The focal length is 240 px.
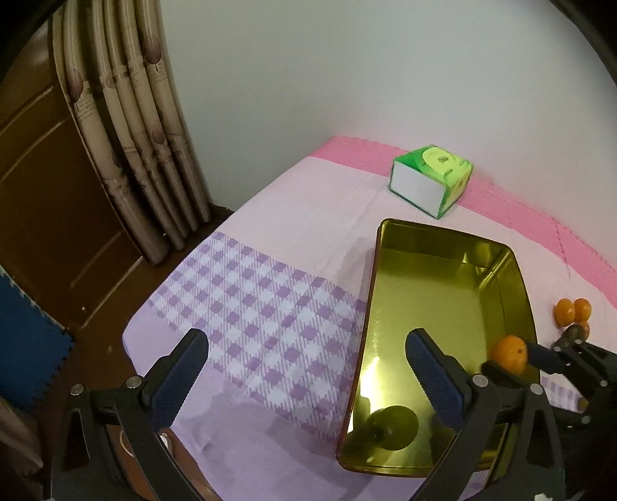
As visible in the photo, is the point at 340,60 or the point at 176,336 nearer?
the point at 176,336

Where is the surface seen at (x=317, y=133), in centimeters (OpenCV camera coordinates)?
(2.7, -32.9, 54.6)

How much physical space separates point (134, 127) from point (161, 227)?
47.1cm

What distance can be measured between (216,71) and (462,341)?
0.85m

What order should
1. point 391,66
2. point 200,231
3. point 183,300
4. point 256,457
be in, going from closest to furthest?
point 256,457
point 183,300
point 391,66
point 200,231

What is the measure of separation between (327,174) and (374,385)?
336mm

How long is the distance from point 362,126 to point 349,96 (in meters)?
0.08

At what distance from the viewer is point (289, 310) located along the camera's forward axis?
0.23m

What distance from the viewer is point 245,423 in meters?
0.16

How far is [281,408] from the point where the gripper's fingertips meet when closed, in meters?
0.10

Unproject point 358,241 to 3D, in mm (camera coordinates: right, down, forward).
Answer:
(62, -26, 286)

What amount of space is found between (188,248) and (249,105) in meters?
0.71

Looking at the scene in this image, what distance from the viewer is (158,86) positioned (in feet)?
1.84

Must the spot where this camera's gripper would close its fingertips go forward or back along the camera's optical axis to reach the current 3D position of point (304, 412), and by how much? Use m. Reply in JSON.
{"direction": "forward", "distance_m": 0.036}

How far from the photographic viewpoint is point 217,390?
18.0 cm

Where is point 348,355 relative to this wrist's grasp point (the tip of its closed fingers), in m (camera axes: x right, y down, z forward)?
(0.037, 0.047, 0.067)

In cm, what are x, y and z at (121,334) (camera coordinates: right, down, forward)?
(-79.3, 31.0, 75.3)

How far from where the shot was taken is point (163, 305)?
0.24 meters

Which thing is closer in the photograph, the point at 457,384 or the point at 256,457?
the point at 457,384

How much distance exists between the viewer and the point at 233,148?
0.73 m

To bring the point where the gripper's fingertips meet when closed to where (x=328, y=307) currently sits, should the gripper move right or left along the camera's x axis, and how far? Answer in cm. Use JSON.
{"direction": "right", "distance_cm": 2.1}

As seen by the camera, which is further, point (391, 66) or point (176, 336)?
point (391, 66)

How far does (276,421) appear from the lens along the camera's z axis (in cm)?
16.3

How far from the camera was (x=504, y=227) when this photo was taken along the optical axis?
0.29 meters

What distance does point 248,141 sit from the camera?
2.232 ft

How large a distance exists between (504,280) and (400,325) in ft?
0.50

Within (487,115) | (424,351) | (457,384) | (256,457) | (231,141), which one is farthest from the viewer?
(231,141)
